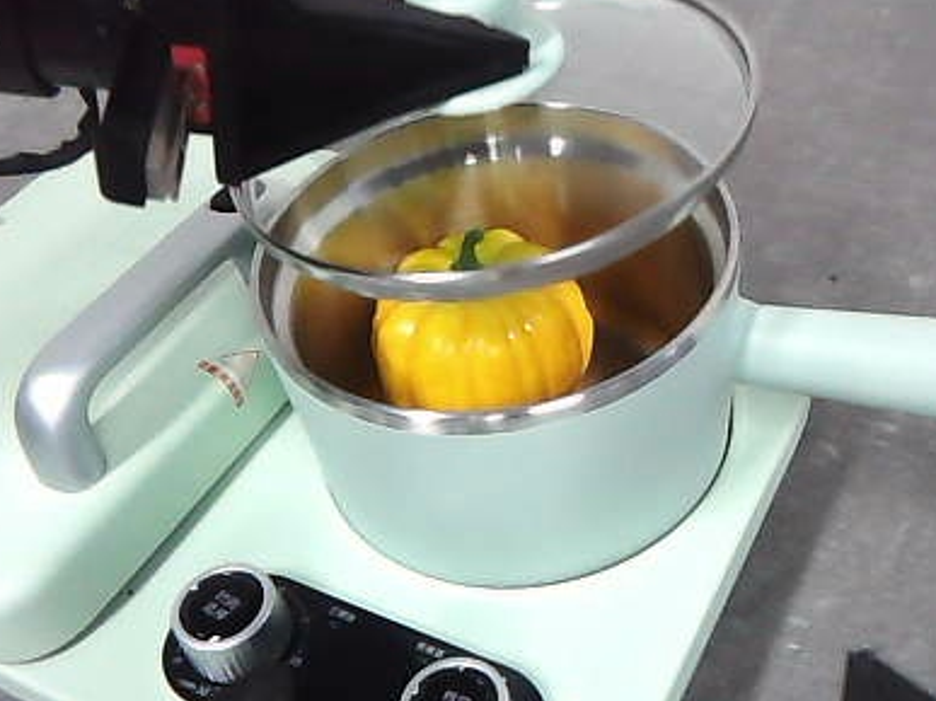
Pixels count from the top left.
<question>Is the glossy yellow pumpkin @ (511,349) within 60 cm of the gripper fingertips along a straight line?</question>
<answer>yes</answer>
<question>Is the straight-line distance from the robot's fingertips to the lid @ (538,131) at most 70 cm?</question>
<answer>yes</answer>
